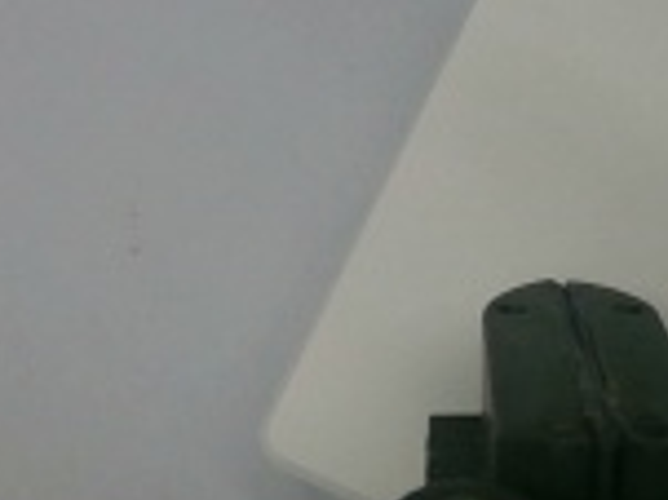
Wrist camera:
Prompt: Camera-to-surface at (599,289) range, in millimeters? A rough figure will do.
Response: 113 mm

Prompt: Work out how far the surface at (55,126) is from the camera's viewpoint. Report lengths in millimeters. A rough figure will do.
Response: 167 mm

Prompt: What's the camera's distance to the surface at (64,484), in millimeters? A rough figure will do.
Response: 147 mm

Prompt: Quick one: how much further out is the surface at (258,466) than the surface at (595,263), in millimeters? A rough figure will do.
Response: 26 mm

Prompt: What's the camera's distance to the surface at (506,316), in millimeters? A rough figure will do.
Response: 91 mm

